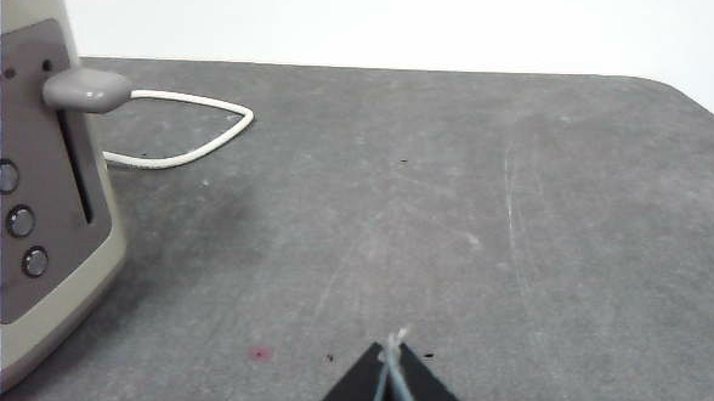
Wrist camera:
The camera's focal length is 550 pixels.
tool tip to the button located at (21, 221) along axis:
11 centimetres.
the button located at (21, 221) left/right from fingers:
16 centimetres to the left.
